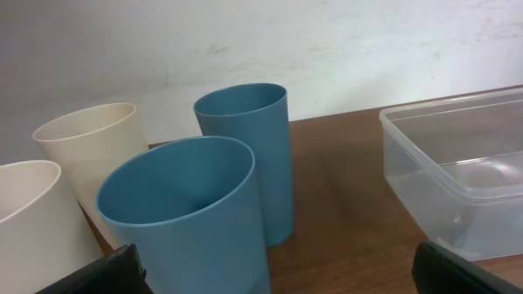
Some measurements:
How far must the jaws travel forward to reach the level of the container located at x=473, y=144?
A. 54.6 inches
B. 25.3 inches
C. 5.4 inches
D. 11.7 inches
D
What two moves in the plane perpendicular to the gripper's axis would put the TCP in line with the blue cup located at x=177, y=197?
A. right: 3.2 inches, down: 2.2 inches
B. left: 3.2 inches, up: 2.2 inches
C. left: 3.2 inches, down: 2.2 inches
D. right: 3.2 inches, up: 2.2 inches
C
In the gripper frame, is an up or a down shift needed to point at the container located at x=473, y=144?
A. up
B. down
B
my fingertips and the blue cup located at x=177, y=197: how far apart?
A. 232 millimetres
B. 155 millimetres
B
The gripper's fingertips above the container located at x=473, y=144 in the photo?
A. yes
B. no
B
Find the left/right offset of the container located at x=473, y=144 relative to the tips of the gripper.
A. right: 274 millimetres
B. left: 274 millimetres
A
